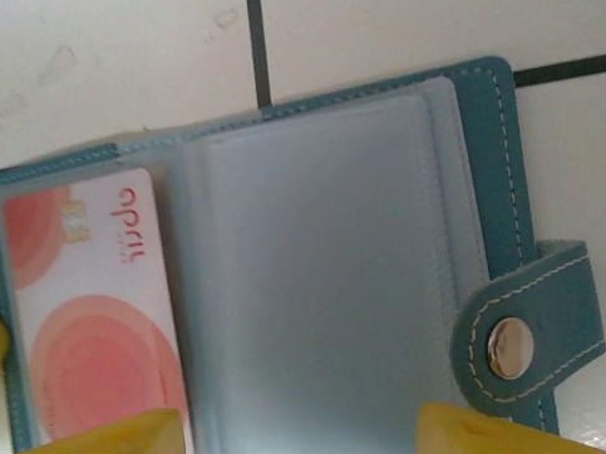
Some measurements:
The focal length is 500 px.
**Question:** Where along the depth axis is the card holder at (488, 172), counting from the camera? I need it in m.
**Answer:** The card holder at (488, 172) appears at a camera distance of 0.114 m.

**Question:** Estimate how far from the lens the spot at pixel (407, 314) is. I need it in m.
**Answer:** In this image, the depth of the spot at pixel (407, 314) is roughly 0.113 m.

**Question:** depth of the spot at pixel (262, 430)
I need it in m.
**Answer:** The photo places the spot at pixel (262, 430) at a depth of 0.124 m.

**Question:** Could you work out the distance between the card holder at (488, 172) and the spot at pixel (68, 375)? I need it in m.
**Answer:** Measured in 3D, the distance from the card holder at (488, 172) to the spot at pixel (68, 375) is 0.127 m.

**Question:** i need the depth for the spot at pixel (159, 335)
I need it in m.
**Answer:** The camera sees the spot at pixel (159, 335) at a depth of 0.130 m.

**Question:** How far is the spot at pixel (172, 45) away from the spot at pixel (281, 237)? I need it in m.
**Answer:** The real-world distance between the spot at pixel (172, 45) and the spot at pixel (281, 237) is approximately 0.063 m.

**Question:** What's nearer the camera in this picture, the spot at pixel (172, 45) or the spot at pixel (506, 233)?
**Answer:** From the camera's viewpoint, the closer of the spot at pixel (172, 45) and the spot at pixel (506, 233) is the spot at pixel (506, 233).

